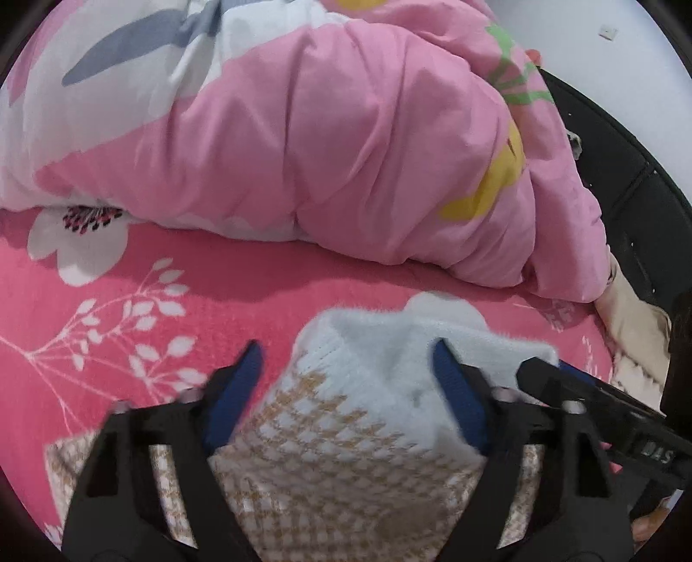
<question>From the camera, how far is the surface at (261, 427)?
(1) 0.088 m
(2) 0.040 m</question>
<answer>(1)</answer>
<question>What distance is the heaped pink duvet @ (328, 143) from the camera at?
(1) 0.144 m
(2) 0.085 m</question>
<answer>(1)</answer>
<question>Give the 3D distance separating the surface at (341, 222) and the surface at (261, 427).
(1) 0.855 m
(2) 0.481 m
(3) 0.152 m
(4) 0.271 m</question>
<answer>(3)</answer>
<question>Which of the surface at (471, 276) and the surface at (270, 473) is at the front, depth-wise?
(1) the surface at (471, 276)
(2) the surface at (270, 473)</question>
<answer>(2)</answer>
